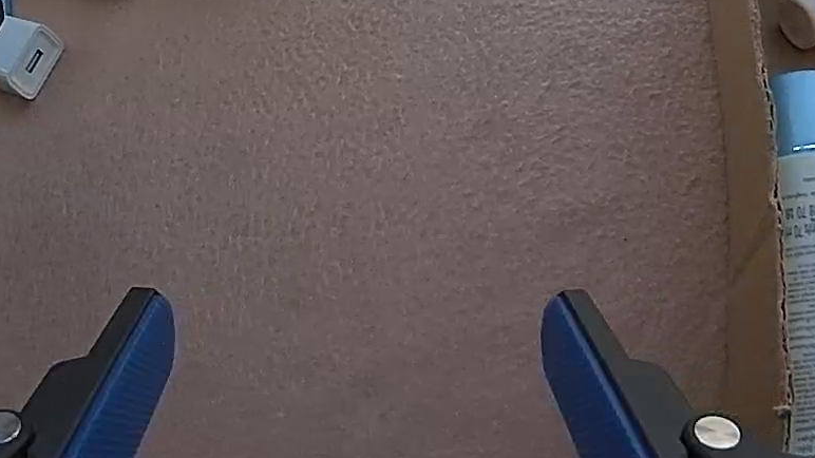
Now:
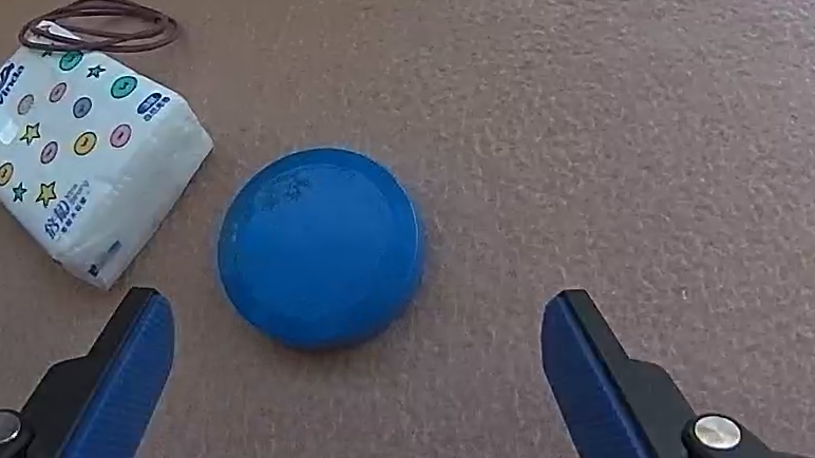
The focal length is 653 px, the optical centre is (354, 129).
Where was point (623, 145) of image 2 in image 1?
out of view
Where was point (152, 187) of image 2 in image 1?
out of view
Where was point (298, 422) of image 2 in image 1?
[233, 10]
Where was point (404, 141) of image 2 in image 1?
out of view
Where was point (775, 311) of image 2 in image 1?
out of view
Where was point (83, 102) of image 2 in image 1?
out of view
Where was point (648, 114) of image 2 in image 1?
out of view
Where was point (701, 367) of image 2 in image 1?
out of view
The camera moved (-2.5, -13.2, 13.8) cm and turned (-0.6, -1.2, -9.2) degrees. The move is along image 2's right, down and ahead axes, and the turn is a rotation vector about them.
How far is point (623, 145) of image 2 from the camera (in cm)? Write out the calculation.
In image 1: out of view, so can't triangulate
Depth ~ 16.0 cm
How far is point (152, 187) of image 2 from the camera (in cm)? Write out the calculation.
In image 1: out of view, so can't triangulate
Depth ~ 16.6 cm
